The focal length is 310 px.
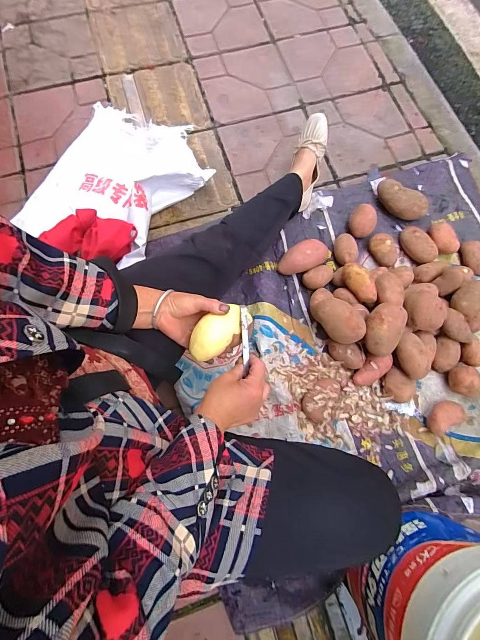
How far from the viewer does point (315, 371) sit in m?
0.790

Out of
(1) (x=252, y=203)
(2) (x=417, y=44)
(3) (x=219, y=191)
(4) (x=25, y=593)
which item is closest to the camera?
(4) (x=25, y=593)

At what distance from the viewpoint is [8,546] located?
155 millimetres

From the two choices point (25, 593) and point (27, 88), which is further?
point (27, 88)

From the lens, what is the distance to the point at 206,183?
0.898m

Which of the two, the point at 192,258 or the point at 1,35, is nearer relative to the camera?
the point at 192,258

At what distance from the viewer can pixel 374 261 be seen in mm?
866

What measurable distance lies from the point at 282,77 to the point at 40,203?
874 millimetres

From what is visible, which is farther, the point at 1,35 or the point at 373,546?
the point at 1,35

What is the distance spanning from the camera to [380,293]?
0.764 metres

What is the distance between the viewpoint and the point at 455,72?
110.9cm

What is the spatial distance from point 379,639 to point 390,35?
5.430 feet

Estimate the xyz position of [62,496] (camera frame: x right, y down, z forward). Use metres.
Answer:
(-0.111, 0.110, 0.194)

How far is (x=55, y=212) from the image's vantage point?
902 mm

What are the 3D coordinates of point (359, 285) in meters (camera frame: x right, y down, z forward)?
(0.296, -0.085, 0.773)

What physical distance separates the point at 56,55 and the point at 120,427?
51.46 inches

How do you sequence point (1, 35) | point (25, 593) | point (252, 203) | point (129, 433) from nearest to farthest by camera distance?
point (25, 593) < point (129, 433) < point (252, 203) < point (1, 35)

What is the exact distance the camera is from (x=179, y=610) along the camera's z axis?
662mm

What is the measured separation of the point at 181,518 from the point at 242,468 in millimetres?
117

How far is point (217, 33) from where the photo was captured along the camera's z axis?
3.541 feet

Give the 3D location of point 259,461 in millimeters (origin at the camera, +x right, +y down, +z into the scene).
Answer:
(28, 198, 435)

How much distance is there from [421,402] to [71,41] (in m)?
1.560

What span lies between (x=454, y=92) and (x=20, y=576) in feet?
5.184
